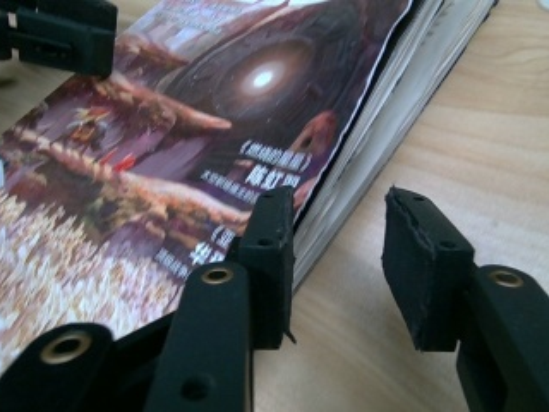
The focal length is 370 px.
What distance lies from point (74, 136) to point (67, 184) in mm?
31

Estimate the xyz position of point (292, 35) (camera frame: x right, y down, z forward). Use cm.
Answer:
(0.9, -8.1, 17.5)

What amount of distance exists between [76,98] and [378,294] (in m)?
0.187

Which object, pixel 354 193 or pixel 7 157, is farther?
pixel 7 157

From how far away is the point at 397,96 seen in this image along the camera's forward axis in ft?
0.488

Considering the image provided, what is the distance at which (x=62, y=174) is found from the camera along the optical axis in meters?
0.179

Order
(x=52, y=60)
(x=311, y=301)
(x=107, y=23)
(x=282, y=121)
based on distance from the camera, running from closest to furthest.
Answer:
(x=311, y=301), (x=282, y=121), (x=52, y=60), (x=107, y=23)

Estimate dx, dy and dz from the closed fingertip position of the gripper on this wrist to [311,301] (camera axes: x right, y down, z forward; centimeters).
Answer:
(-0.7, 2.5, 1.1)

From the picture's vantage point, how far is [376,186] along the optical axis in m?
0.136

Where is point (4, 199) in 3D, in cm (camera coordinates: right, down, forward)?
(-12.3, -0.3, 18.2)

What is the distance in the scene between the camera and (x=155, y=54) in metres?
0.209

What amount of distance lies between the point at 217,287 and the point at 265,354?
6.1 cm

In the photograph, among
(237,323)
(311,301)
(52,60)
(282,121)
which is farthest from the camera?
(52,60)

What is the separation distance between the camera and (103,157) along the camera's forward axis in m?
0.176

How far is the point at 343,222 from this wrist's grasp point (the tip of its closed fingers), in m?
0.023

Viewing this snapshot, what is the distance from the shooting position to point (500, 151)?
5.06 inches

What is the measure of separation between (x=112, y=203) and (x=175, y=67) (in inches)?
3.18

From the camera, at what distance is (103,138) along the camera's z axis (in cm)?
18.3

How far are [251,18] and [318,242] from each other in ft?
0.435

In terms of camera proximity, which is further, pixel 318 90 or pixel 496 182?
pixel 318 90

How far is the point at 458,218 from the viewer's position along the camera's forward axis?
12.1 cm

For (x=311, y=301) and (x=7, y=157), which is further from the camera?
(x=7, y=157)

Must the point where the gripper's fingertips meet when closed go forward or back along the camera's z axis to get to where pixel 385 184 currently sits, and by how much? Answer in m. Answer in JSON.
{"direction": "forward", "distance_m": 0.025}

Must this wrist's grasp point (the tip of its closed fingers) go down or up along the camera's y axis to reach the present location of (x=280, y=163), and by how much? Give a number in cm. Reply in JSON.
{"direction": "up", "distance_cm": 2.2}

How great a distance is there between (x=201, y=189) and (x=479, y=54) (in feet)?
0.432

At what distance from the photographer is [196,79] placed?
185 millimetres

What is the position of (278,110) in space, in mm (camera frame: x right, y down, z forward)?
(2, -39, 154)
